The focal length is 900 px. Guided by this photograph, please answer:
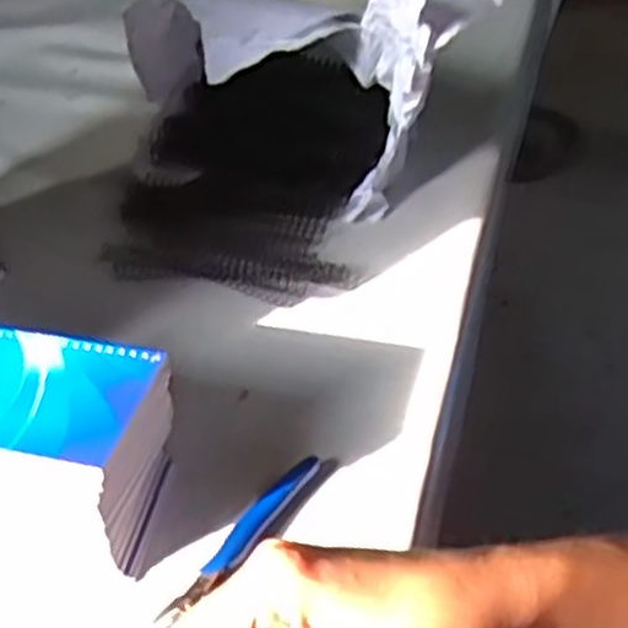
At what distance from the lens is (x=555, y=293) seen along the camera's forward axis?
1973 mm

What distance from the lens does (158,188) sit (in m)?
0.705

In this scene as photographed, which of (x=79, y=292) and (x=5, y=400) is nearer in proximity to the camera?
(x=5, y=400)

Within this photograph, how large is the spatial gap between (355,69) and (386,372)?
260mm

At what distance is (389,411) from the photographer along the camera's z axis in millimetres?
524

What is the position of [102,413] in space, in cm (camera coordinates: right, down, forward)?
(-9.5, 4.5, 39.6)

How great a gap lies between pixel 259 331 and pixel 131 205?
184 mm

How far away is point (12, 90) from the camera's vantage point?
890 millimetres

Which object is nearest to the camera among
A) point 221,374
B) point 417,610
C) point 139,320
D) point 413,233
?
point 417,610

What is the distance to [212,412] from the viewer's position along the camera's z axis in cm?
52.2

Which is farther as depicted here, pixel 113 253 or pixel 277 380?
pixel 113 253

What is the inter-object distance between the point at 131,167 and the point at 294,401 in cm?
28.7

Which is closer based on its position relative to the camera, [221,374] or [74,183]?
[221,374]

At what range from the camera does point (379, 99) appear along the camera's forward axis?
2.261ft

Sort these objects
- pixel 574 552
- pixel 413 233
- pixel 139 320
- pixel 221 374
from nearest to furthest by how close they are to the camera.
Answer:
pixel 574 552 < pixel 221 374 < pixel 139 320 < pixel 413 233

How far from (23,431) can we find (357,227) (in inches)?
13.07

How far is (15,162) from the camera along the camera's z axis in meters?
0.780

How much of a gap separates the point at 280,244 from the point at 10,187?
25.1cm

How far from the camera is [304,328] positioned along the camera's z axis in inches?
22.92

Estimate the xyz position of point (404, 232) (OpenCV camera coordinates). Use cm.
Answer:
(6.2, -5.6, 66.5)

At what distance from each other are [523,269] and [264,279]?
151.3 cm

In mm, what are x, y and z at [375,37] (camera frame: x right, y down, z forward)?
(39, -187, 659)

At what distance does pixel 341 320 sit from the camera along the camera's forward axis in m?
0.585
